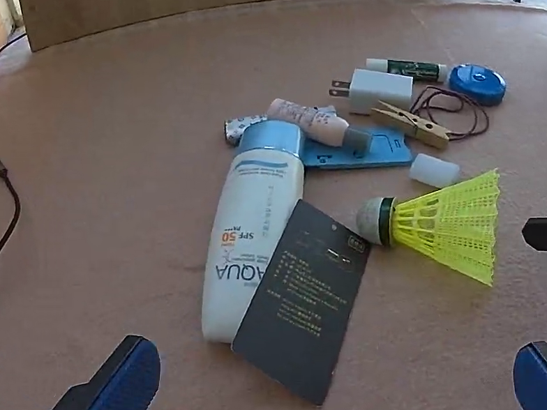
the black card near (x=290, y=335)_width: 0.049 meters
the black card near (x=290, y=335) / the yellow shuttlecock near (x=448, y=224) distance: 0.095 meters
